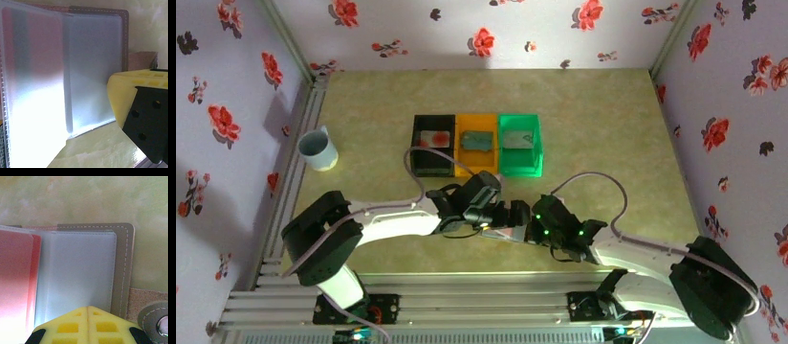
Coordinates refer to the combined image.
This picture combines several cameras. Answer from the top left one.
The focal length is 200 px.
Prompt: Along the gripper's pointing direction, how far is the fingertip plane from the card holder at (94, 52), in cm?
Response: 7 centimetres along the approach axis.

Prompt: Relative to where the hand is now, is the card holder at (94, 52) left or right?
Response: My answer: left.

